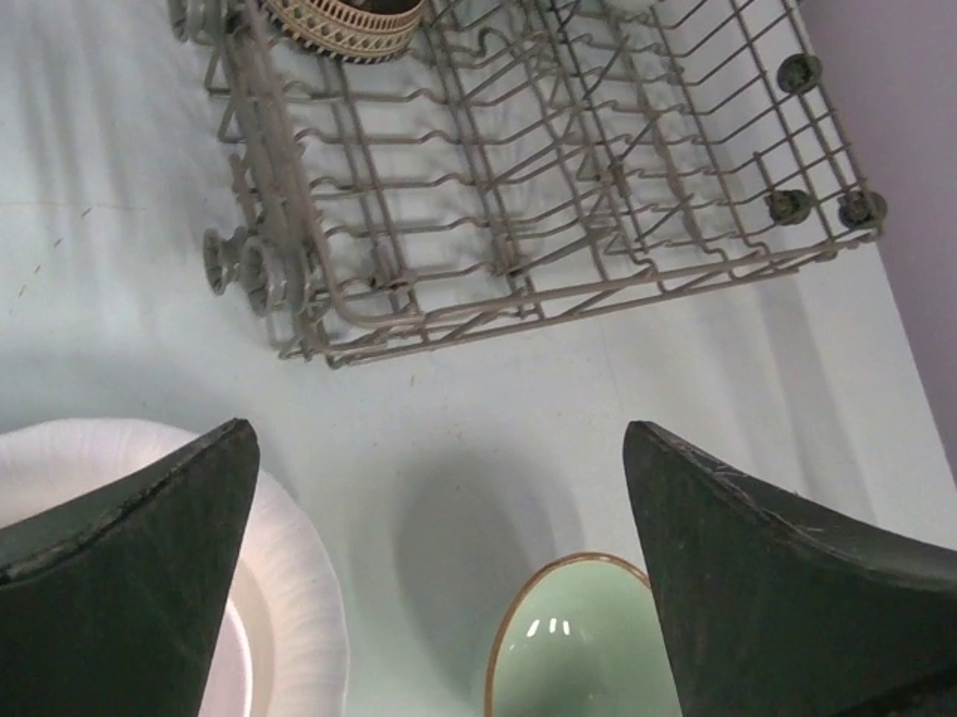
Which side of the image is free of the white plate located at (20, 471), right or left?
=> right
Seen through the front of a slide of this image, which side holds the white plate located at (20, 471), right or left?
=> left
